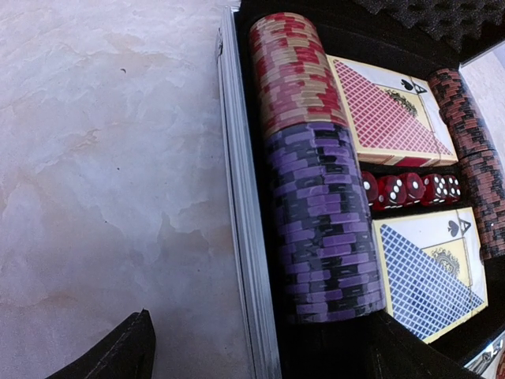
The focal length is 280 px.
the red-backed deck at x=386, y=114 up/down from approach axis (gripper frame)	up by 63 millimeters
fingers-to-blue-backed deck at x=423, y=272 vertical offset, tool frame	up by 3 millimeters
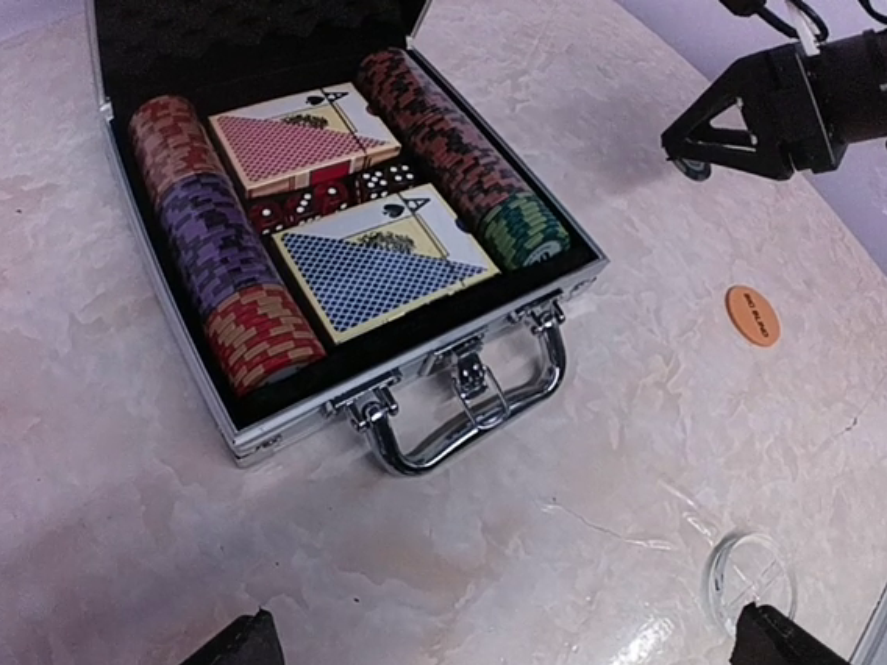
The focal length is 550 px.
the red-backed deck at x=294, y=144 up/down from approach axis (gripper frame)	up by 82 millimeters
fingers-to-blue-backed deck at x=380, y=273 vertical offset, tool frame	up by 22 millimeters
